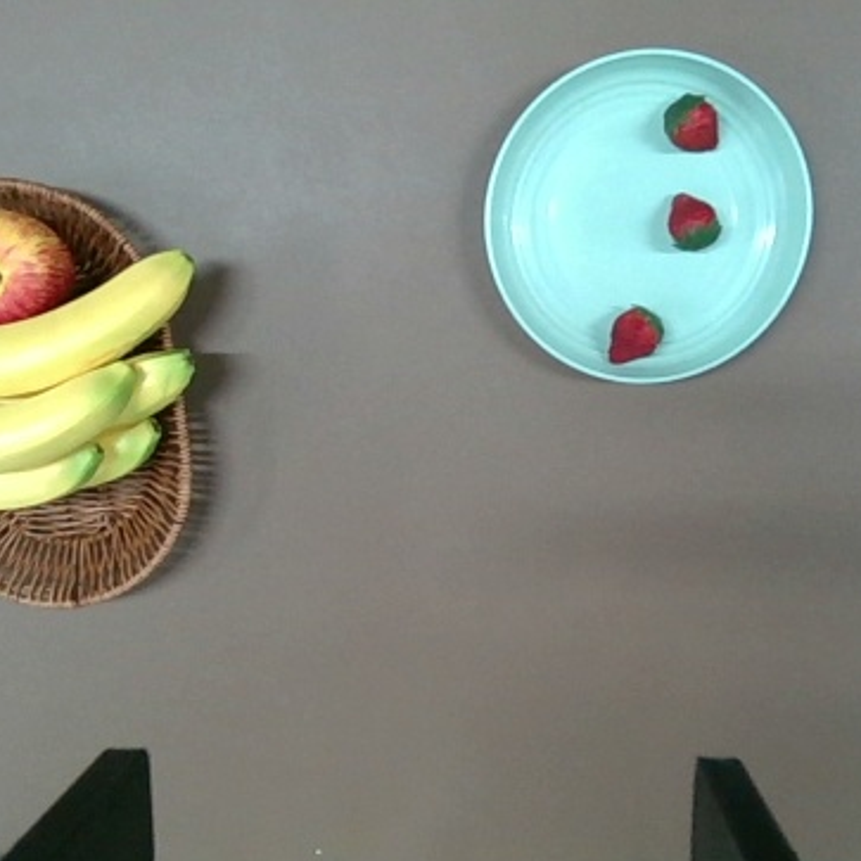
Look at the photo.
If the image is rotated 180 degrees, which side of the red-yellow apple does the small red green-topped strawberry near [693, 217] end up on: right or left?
Left.
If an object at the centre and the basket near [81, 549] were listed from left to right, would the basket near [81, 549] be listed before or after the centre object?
Before.
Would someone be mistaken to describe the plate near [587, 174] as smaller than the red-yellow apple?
Yes.
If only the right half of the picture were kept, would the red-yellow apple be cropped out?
Yes.
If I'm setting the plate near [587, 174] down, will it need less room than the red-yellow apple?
No.
